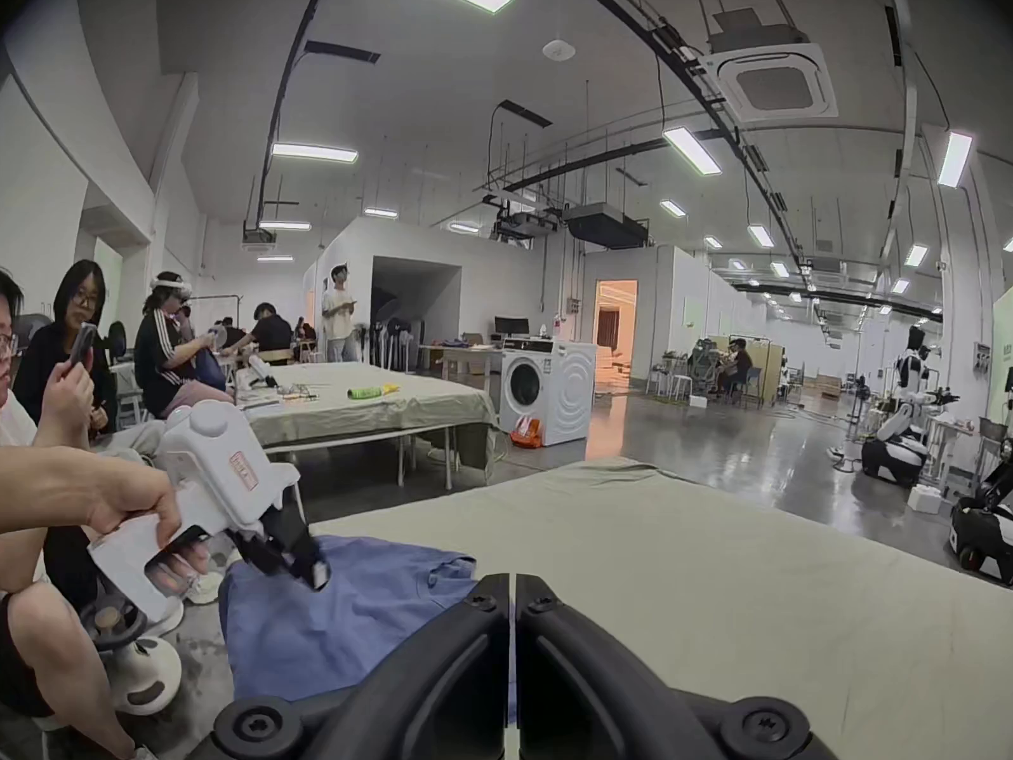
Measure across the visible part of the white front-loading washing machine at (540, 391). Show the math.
Actual span ~ 79.3 cm
Opposite edges: (501, 389), (593, 395)
Apparent span = sqrt((593 - 501)**2 + (395 - 389)**2) = 92 px
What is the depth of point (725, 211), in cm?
621.3
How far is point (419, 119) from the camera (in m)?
5.00
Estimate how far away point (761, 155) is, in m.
4.50
